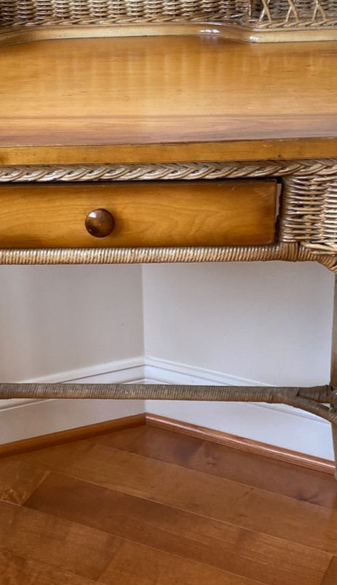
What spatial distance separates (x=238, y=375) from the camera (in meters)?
1.95

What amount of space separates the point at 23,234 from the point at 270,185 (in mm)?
295

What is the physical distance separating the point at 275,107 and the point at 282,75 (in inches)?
5.3

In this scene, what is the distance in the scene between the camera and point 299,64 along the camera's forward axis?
1335 millimetres

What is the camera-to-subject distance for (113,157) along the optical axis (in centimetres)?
107

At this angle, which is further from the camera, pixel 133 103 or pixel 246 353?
pixel 246 353

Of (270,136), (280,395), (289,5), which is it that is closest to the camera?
(270,136)

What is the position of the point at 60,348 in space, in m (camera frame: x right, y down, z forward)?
(-0.21, 0.11, 1.95)

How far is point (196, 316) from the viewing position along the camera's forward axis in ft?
6.33

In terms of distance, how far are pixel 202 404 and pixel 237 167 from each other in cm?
97

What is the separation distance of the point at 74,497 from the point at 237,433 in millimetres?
363

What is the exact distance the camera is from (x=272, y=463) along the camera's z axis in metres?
1.94

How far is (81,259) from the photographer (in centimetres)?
118

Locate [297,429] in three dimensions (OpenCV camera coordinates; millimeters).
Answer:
(249, 267, 1925)

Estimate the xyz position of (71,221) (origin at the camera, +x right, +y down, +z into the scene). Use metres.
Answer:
(-0.12, -0.08, 1.16)

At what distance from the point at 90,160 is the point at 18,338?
893mm

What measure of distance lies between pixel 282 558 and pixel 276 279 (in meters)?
0.50

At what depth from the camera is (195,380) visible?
1985 mm

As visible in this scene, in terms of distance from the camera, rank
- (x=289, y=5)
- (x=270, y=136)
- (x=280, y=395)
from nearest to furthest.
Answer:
(x=270, y=136) → (x=289, y=5) → (x=280, y=395)

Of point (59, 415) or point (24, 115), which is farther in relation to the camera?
point (59, 415)

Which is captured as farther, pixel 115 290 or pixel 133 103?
pixel 115 290

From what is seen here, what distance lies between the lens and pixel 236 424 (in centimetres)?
198

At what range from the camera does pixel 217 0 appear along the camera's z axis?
1.51m
